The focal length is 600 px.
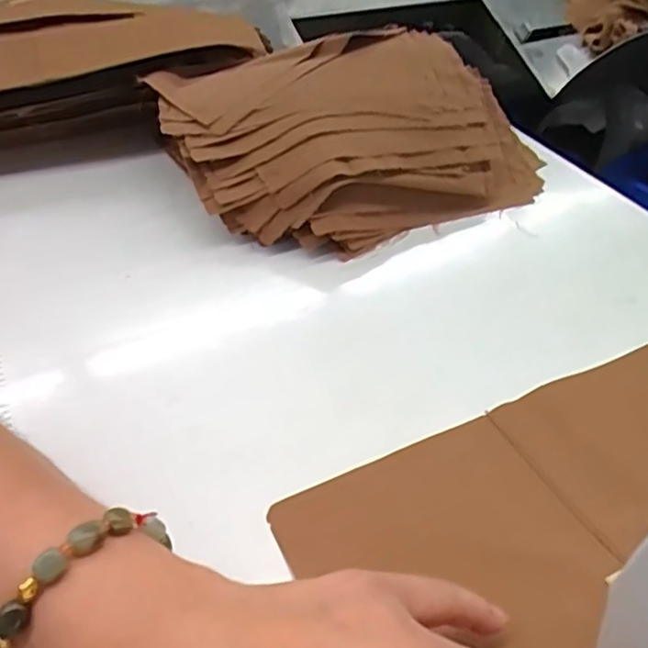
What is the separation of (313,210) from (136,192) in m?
0.152

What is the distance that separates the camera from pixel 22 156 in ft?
1.686

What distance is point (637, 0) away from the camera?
3.066ft

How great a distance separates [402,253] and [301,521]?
22.5 centimetres

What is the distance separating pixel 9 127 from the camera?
1.534ft

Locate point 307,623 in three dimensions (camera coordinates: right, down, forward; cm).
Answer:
(-0.6, 9.7, 19.4)

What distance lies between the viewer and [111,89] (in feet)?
1.543

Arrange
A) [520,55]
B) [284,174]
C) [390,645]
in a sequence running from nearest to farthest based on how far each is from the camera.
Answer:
[390,645]
[284,174]
[520,55]

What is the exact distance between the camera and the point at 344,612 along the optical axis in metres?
0.197

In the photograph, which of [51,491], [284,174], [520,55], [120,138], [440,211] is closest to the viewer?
[51,491]

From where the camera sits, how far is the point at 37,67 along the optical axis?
513 millimetres

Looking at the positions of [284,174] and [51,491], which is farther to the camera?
[284,174]

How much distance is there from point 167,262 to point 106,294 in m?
0.048

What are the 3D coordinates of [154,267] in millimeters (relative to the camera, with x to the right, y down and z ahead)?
(-124, -41, 438)

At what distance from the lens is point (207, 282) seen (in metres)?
0.431

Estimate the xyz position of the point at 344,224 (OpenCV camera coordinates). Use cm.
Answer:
(1.5, -7.1, 42.7)

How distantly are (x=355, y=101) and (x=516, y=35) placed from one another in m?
0.628

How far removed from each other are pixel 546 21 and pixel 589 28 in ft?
0.278

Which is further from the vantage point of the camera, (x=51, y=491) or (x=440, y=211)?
(x=440, y=211)

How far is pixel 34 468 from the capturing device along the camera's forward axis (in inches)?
9.24

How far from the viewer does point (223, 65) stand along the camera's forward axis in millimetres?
496

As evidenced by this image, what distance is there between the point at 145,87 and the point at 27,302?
0.187 metres

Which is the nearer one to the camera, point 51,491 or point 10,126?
point 51,491
